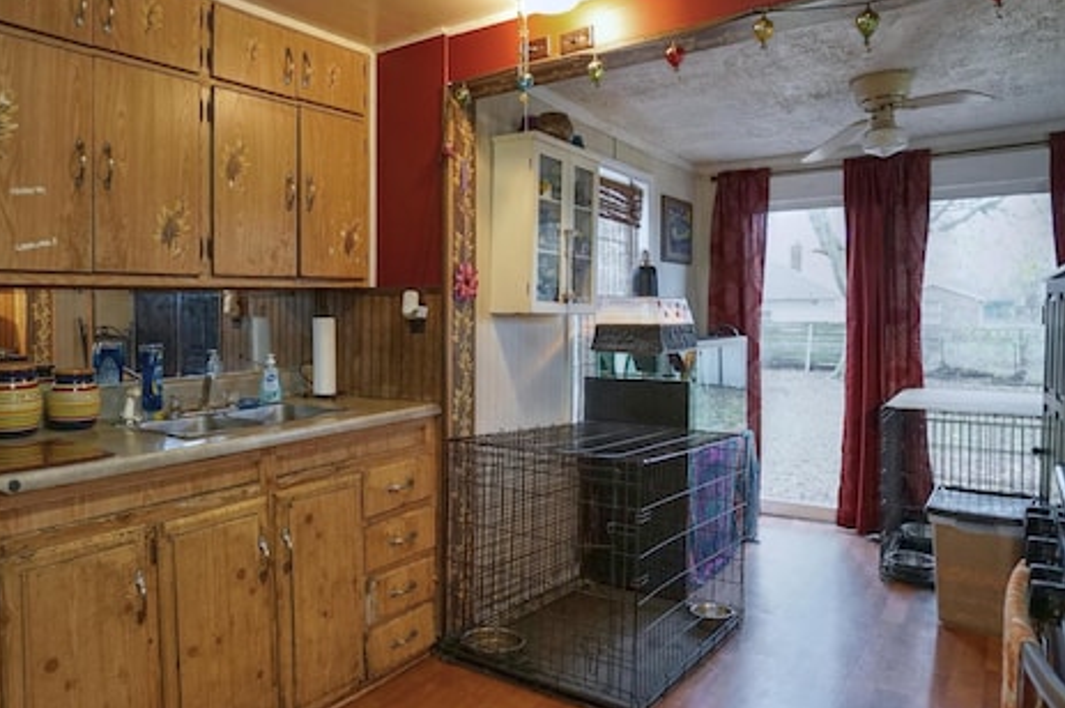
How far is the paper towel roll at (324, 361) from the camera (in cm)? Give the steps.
Edge pixels: (324, 316), (324, 397)
Real size ≈ 34.7 cm
Apparent size = 397 - 316 = 81 px
Focal length ≈ 740 px
Distance = focal length × real size / apparent size = 740 × 34.7 / 81 = 317.0 cm
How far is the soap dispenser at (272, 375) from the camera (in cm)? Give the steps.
Edge pixels: (271, 352), (271, 404)
Real size ≈ 20.9 cm
Apparent size = 404 - 352 = 52 px
Distance = focal length × real size / apparent size = 740 × 20.9 / 52 = 297.4 cm
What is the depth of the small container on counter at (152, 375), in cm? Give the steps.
Edge pixels: (150, 343), (150, 414)
Real size ≈ 25.8 cm
Apparent size = 414 - 343 = 71 px
Distance = focal length × real size / apparent size = 740 × 25.8 / 71 = 268.9 cm
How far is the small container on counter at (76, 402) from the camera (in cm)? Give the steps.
Edge pixels: (72, 369), (72, 428)
Real size ≈ 19.0 cm
Apparent size = 428 - 369 = 59 px
Distance = focal length × real size / apparent size = 740 × 19.0 / 59 = 238.3 cm
